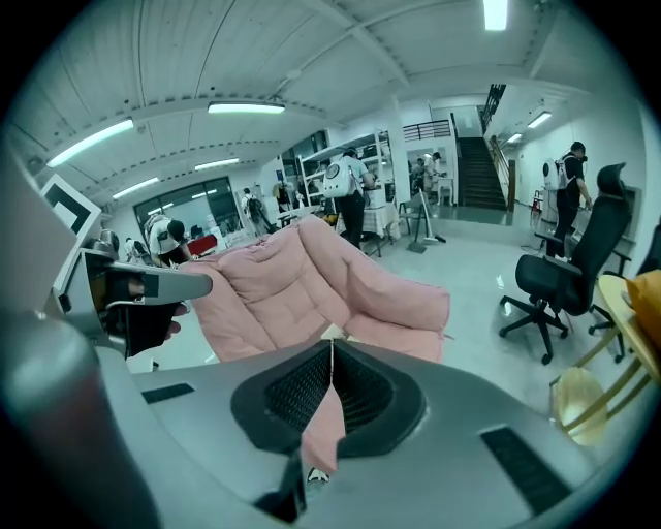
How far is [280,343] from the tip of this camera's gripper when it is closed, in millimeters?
450

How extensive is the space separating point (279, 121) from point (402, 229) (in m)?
3.46

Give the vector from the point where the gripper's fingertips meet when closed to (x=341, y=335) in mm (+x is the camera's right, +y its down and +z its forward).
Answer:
(40, 205, 434)

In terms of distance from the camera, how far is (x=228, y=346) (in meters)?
0.30

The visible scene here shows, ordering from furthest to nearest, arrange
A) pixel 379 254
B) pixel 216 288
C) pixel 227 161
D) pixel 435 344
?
1. pixel 227 161
2. pixel 379 254
3. pixel 435 344
4. pixel 216 288

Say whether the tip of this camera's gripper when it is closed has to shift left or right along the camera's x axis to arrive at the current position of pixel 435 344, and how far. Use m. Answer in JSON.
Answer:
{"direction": "right", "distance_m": 0.359}

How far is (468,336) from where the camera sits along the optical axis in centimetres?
81.0

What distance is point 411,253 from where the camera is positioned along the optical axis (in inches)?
80.03

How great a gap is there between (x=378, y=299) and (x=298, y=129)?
14.845 ft

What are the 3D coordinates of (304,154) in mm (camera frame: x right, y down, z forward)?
(-928, -3627, 4530)

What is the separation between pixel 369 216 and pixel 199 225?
4.87m

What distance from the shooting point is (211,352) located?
1056 millimetres

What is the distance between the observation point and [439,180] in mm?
3424

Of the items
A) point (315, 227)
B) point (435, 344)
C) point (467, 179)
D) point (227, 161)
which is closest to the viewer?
point (435, 344)

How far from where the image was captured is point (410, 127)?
329.3 centimetres

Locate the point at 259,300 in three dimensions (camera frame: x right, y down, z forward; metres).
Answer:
(-0.252, 0.125, 0.511)

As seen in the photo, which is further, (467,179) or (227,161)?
(227,161)

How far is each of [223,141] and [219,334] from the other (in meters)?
4.36

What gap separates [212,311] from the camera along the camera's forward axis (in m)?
0.34

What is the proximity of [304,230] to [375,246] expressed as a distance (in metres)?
1.93

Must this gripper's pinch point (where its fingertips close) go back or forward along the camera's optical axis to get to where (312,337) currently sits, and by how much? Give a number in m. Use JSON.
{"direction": "forward", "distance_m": 0.402}

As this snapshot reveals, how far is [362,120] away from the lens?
3302 mm

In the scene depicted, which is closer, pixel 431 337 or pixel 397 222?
pixel 431 337

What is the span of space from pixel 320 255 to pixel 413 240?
2.27 m

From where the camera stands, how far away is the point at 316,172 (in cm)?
345.2

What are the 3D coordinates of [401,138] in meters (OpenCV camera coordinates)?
(1.212, -2.204, 2.196)

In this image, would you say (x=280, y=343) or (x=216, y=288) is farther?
(x=280, y=343)
